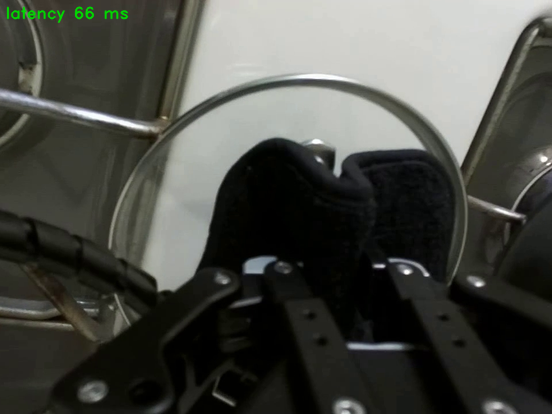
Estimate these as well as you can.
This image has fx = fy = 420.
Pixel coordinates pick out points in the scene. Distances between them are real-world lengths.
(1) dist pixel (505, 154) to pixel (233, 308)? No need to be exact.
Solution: approximately 232 millimetres
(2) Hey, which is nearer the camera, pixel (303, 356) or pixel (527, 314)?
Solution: pixel (303, 356)
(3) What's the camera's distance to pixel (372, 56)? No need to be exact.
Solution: approximately 219 millimetres
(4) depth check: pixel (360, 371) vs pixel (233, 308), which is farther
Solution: pixel (233, 308)
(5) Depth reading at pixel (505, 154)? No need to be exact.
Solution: approximately 278 millimetres
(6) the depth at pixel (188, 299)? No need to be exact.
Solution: approximately 108 millimetres
